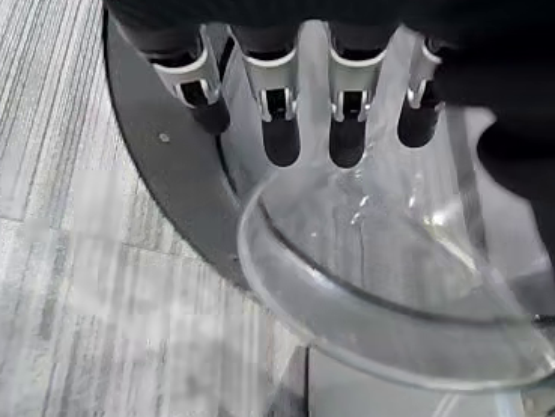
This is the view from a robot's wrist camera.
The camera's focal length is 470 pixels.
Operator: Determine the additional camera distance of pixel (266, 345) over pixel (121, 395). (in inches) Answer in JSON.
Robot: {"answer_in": 5.1}
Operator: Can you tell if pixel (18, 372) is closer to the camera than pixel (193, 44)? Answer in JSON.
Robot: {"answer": false}
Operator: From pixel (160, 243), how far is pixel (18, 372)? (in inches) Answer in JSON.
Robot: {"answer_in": 9.1}
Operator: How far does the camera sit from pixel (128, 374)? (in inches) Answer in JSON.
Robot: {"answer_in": 23.8}
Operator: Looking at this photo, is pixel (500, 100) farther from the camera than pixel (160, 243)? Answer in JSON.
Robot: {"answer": false}
